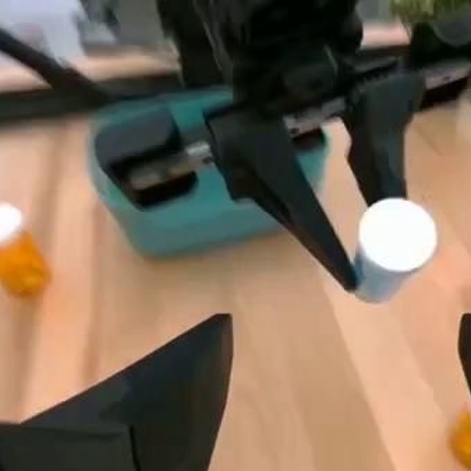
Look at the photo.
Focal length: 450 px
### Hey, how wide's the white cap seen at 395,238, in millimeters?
That'd be about 26 mm.

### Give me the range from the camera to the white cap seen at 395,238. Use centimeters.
About 15.5 cm from the camera.

